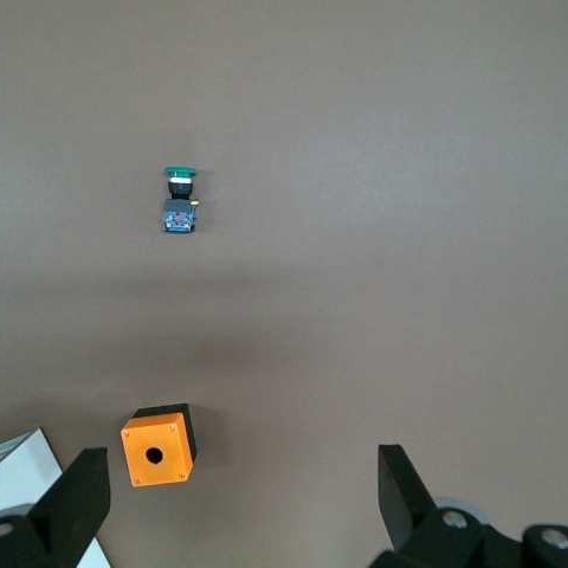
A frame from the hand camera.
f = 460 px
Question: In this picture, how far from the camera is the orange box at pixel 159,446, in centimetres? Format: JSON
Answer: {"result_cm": 56}

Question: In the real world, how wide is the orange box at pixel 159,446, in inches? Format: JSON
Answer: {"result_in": 3}

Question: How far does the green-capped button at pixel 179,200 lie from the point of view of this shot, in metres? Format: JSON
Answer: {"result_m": 0.55}

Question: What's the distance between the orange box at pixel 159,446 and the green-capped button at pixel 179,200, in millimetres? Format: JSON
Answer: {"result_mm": 303}

